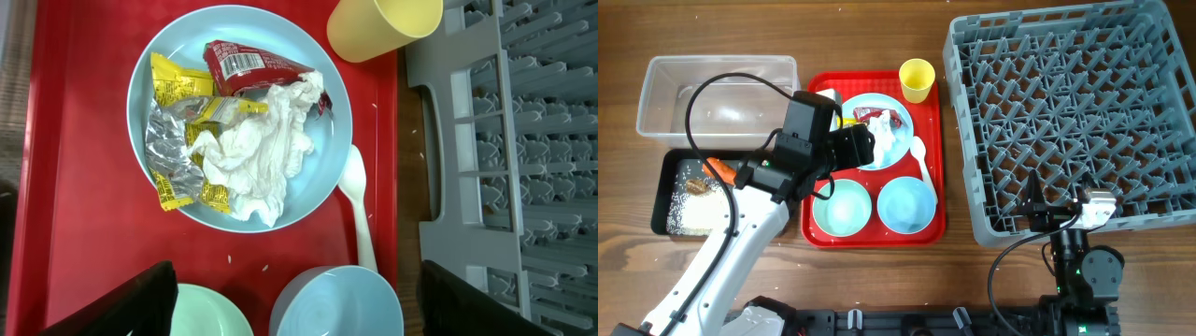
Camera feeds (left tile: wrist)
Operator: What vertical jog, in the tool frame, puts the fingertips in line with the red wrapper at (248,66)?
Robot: up: 0.042 metres
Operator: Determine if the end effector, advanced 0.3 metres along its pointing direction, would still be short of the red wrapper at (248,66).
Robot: no
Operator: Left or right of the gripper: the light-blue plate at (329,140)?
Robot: right
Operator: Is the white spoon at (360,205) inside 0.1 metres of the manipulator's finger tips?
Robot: no
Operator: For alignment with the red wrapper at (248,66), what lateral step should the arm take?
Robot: left: 0.037 metres
